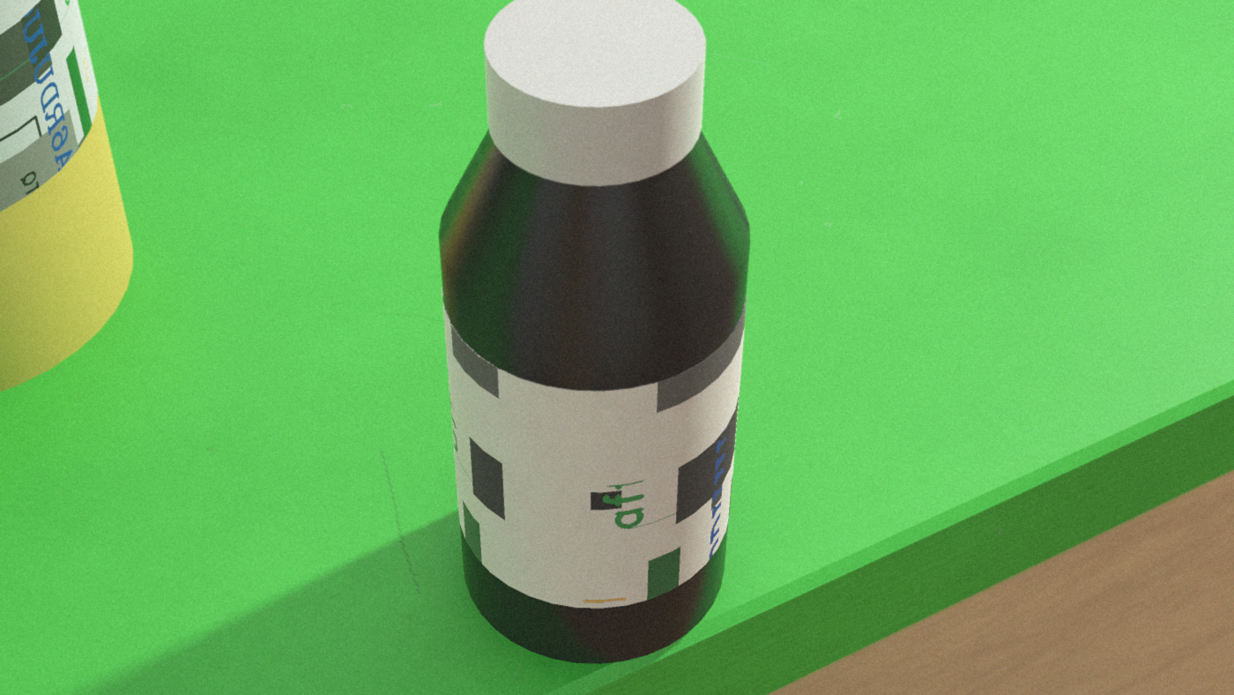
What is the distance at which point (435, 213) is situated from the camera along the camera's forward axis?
0.390 meters

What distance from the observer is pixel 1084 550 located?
1541 mm

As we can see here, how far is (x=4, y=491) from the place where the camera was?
332mm

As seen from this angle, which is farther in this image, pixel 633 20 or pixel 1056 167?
pixel 1056 167

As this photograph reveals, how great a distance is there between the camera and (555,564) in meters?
0.289

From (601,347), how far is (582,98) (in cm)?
3.7

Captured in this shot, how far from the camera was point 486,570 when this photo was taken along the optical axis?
301 mm

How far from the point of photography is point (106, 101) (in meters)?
0.418

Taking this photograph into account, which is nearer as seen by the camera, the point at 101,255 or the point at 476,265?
the point at 476,265

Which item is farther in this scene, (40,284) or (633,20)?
(40,284)

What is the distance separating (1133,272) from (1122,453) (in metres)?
0.049

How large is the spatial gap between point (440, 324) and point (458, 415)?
0.276ft

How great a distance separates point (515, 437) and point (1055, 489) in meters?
0.121

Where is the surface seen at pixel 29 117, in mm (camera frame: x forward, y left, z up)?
(323, 104, 41)

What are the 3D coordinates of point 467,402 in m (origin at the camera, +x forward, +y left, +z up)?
(0.277, 0.023, -0.008)

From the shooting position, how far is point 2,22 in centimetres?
30.9

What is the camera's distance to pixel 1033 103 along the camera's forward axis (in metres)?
0.421
